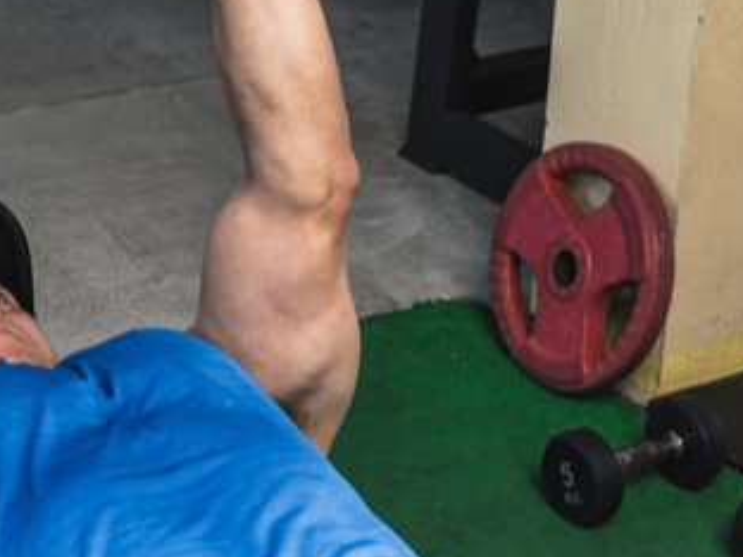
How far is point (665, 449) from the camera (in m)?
1.858
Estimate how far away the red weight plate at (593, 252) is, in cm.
208.4
